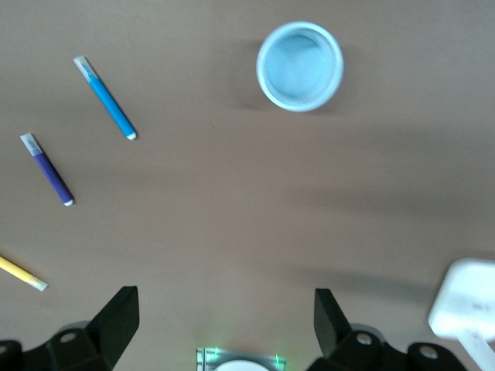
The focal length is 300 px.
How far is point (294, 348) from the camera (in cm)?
62.6
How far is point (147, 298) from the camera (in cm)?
60.8
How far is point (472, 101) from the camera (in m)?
0.410
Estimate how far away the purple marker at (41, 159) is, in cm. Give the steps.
True span: about 13.2 cm
Edges: (25, 135), (71, 204)
Span in pixels = sqrt((71 - 25)^2 + (204 - 135)^2) = 83 px
Distance from the camera = focal length * true span / span in pixels = 300 * 13.2 / 83 = 47.7 cm
